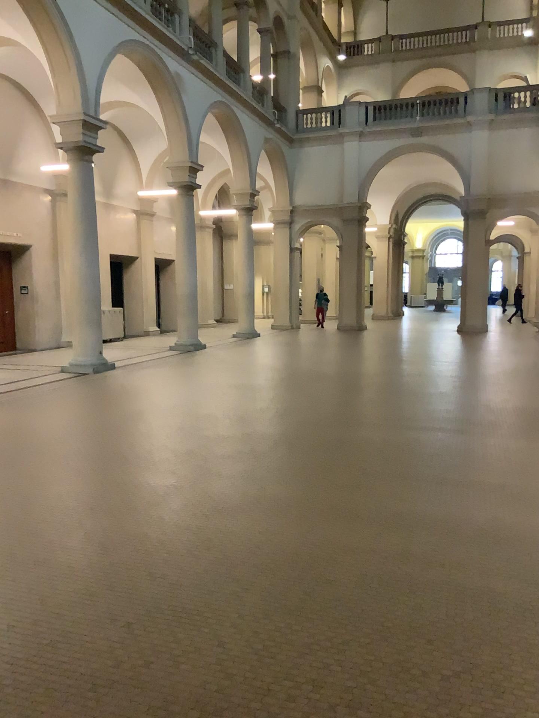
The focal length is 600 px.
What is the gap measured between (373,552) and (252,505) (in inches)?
41.1

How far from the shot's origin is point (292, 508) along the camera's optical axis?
4.20 meters

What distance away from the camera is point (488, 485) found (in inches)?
181

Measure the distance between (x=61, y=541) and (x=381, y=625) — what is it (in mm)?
2011

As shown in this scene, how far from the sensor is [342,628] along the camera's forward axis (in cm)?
273

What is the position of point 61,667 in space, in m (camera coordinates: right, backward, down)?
(-0.85, -2.44, 1.30)

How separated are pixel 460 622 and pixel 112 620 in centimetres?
162

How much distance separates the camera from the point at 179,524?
12.8 feet

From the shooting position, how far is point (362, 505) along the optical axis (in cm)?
425

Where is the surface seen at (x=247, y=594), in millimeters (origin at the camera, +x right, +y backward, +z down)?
(-108, -3029, 1237)

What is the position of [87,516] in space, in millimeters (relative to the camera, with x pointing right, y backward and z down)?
(-1231, -4051, 1121)

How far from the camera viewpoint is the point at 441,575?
10.6ft

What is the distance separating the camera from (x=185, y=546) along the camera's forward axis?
11.7 feet

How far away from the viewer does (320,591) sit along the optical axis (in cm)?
306

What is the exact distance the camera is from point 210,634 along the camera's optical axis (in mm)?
2684
